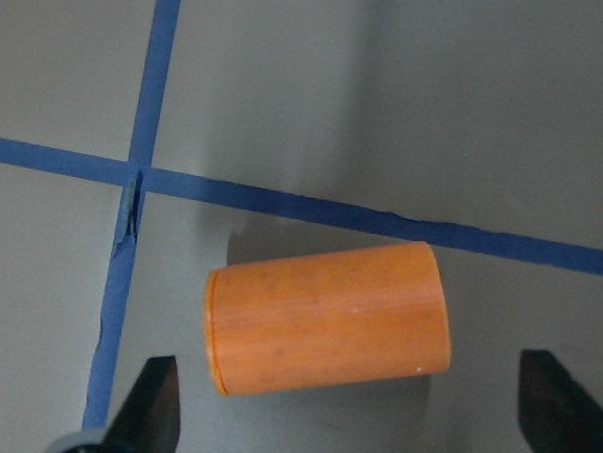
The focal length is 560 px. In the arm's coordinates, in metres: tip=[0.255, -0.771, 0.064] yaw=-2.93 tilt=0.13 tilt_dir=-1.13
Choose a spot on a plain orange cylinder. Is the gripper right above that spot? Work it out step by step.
Plain orange cylinder: at (324, 319)
Going straight down, the gripper lands at: (341, 344)
Offset right in the image: about -0.005 m
Offset up in the image: about 0.008 m
Image right, in the arm's axes = (cos(yaw), sin(yaw)) = (cos(-2.93), sin(-2.93)) = (-0.978, -0.210)
Image up, in the arm's axes = (-sin(yaw), cos(yaw)) = (0.210, -0.978)
Move = offset right * image right + offset up * image up = -0.005 * (-0.978, -0.210) + 0.008 * (0.210, -0.978) = (0.007, -0.007) m
Goal = tip + move = (0.255, -0.771) + (0.007, -0.007) = (0.262, -0.778) m
Length of the move = sqrt(0.007^2 + (-0.007)^2) = 0.010 m
Lined up (within 0.02 m)? 0.010 < 0.02, so yes
